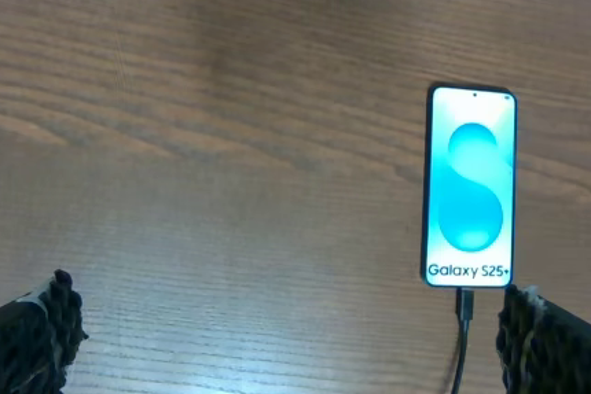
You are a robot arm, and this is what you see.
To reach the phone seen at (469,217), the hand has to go right.
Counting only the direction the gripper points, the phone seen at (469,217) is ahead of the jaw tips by 22 centimetres.
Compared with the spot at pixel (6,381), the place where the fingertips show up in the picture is higher.
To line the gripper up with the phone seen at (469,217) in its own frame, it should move 14 centimetres right and 12 centimetres down.
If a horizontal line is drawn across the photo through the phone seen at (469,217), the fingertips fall below it.
